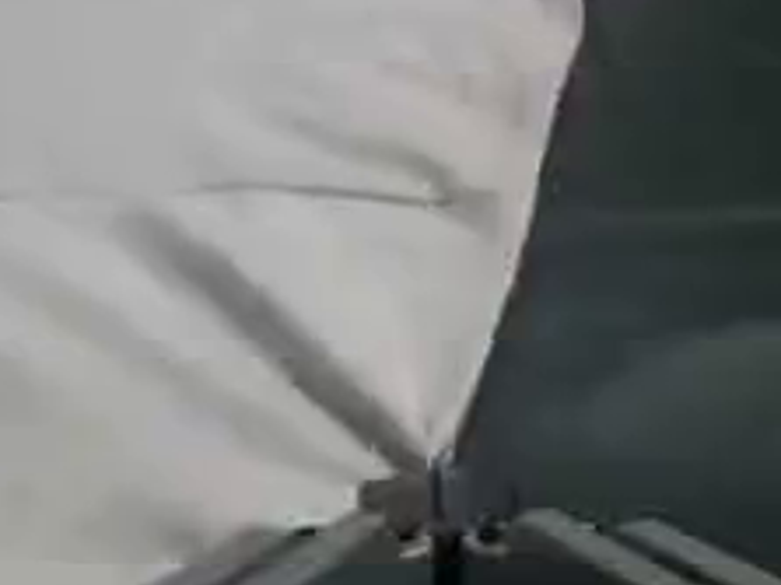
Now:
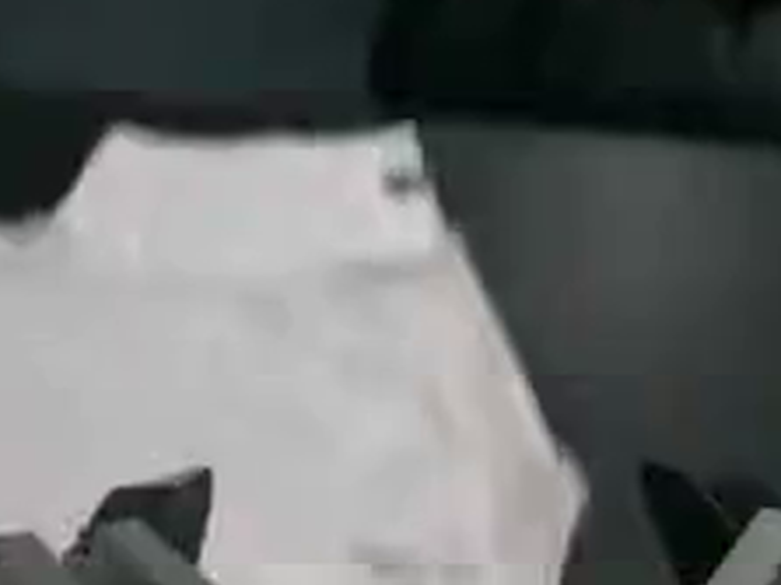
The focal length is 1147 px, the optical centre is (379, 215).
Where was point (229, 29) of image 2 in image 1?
out of view
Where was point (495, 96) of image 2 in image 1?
out of view
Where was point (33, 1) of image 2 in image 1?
out of view
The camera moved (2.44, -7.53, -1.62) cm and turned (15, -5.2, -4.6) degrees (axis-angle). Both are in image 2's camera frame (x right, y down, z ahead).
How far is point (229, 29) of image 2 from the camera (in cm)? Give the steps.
In image 1: out of view, so can't triangulate
Depth by eye ≈ 339.7 cm
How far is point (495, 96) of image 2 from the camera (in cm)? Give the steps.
In image 1: out of view, so can't triangulate
Depth by eye ≈ 167.1 cm
